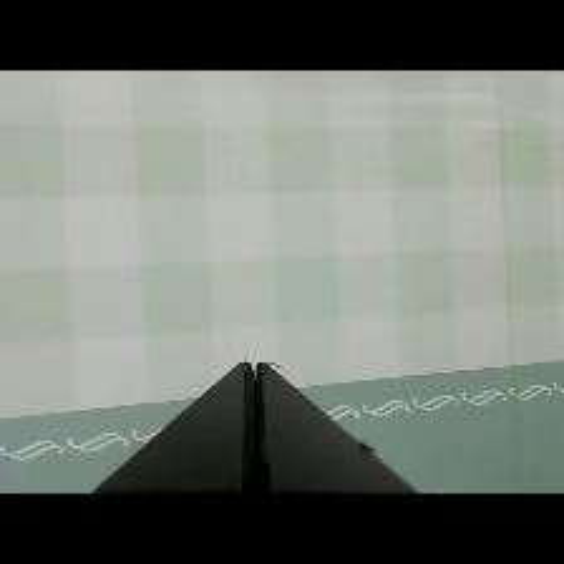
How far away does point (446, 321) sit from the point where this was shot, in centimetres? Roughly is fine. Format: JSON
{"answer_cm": 39}

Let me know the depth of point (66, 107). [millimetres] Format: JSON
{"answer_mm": 334}

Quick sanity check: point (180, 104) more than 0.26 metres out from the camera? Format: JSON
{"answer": true}

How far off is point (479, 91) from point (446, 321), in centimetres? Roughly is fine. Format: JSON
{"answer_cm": 15}

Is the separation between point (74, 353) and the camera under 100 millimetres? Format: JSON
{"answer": false}

